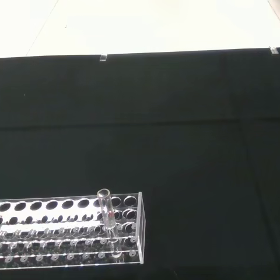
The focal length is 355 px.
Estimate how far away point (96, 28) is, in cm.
245.5
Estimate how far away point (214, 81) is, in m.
0.929
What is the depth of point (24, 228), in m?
0.534
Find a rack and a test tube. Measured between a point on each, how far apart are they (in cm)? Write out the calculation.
Rack: at (45, 234), depth ≈ 53.5 cm
Test tube: at (106, 211), depth ≈ 48.7 cm
Difference in the image plane ≈ 10.9 cm
Depth difference = 53.5 − 48.7 = 4.8 cm
Total distance = √(difference in the image plane² + depth difference²) = √(10.9² + 4.8²) = 11.9 cm
